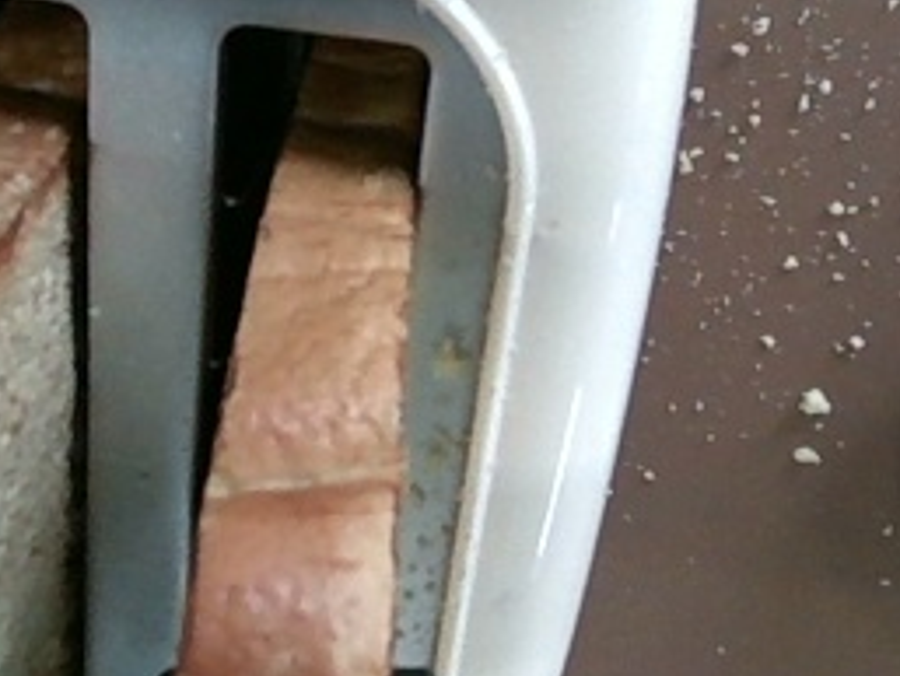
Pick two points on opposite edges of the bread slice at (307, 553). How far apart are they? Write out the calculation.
True size ≈ 1.7 cm
Endpoints: (196, 546), (392, 560)
Size in the image = √((392 - 196)² + (560 - 546)²) = 196 px
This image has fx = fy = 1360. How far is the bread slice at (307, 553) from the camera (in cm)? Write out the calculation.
Depth = focal length × true size / size in the image = 1360 × 1.7 / 196 = 11.8 cm
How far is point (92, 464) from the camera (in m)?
0.190
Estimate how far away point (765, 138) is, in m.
0.325
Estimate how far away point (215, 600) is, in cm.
11.6
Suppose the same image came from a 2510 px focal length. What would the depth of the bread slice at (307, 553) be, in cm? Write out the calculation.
Depth = focal length × true size / size in the image = 2510 × 1.7 / 196 = 21.8 cm
